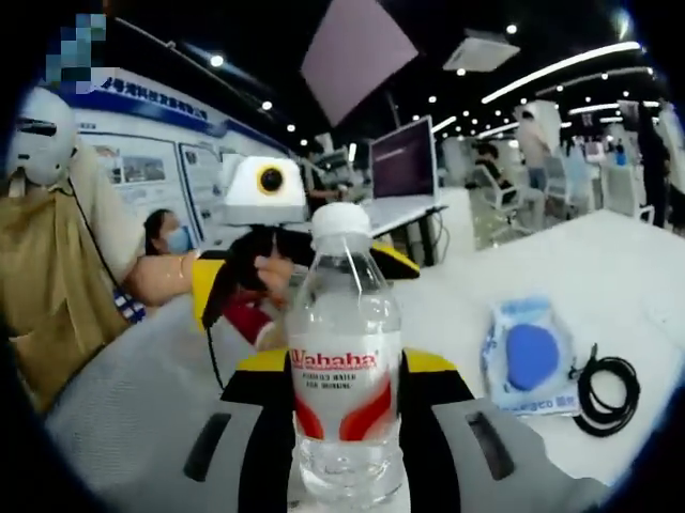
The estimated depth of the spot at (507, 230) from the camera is 221.8 cm.
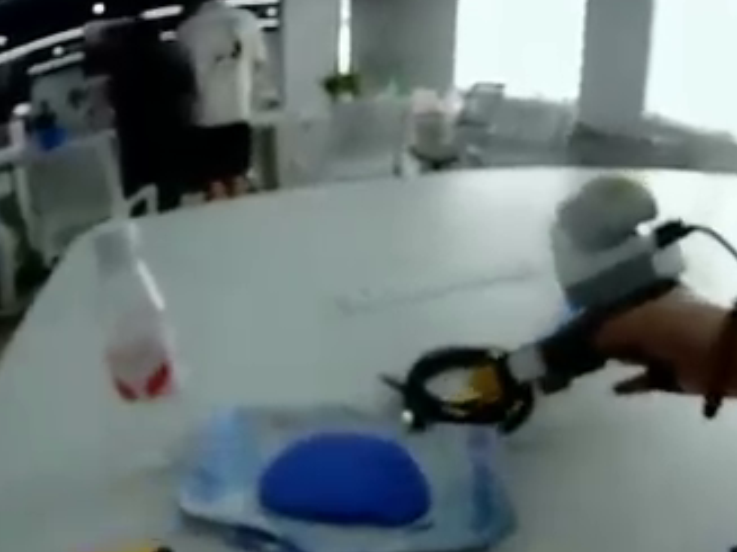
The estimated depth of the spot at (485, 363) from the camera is 40.3 cm.
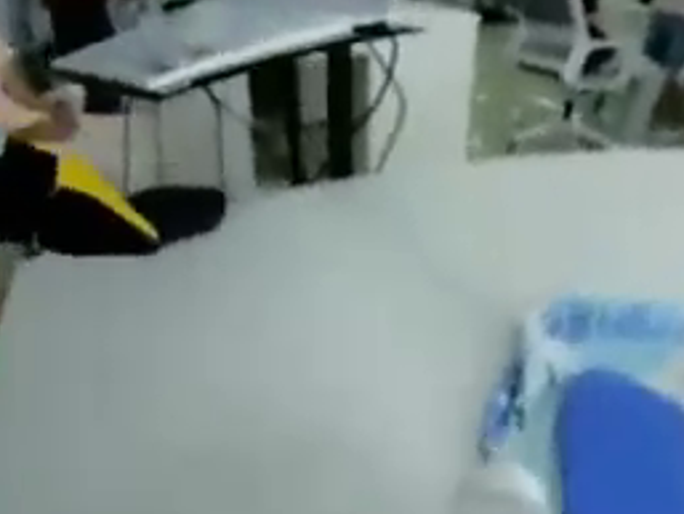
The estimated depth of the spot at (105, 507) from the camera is 23.2 cm.
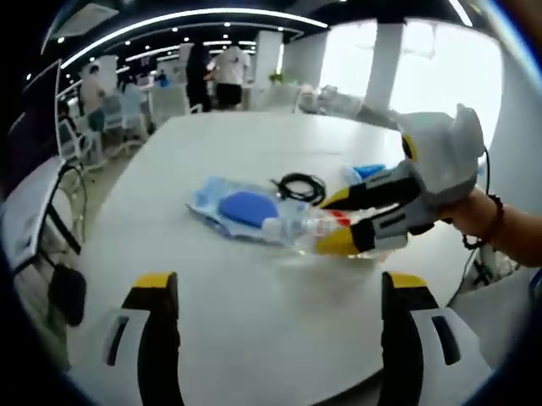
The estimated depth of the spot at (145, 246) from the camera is 23.1 cm.
